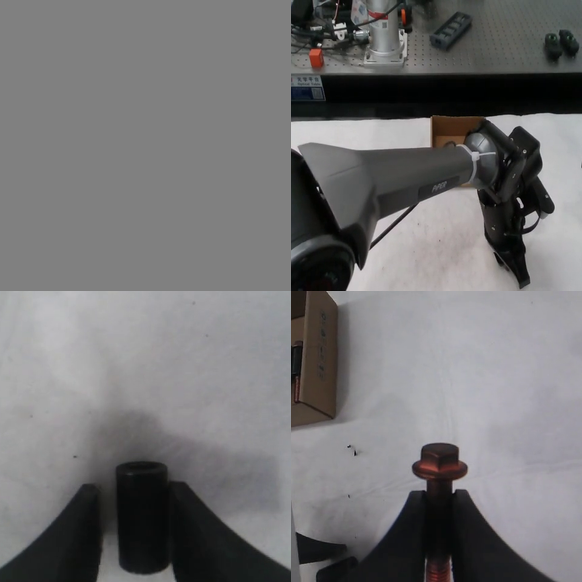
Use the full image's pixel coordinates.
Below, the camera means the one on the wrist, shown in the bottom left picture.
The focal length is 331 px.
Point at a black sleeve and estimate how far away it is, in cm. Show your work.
Location: (143, 525)
Edges: (142, 461), (144, 573)
Size in pixels = √((144 - 142)² + (573 - 461)²) = 112 px
Physical size ≈ 3.7 cm
Distance = focal length · physical size / size in pixels = 331 · 3.7 / 112 = 10.9 cm
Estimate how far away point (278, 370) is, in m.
0.13
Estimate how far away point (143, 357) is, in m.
0.12
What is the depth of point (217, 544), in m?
0.08
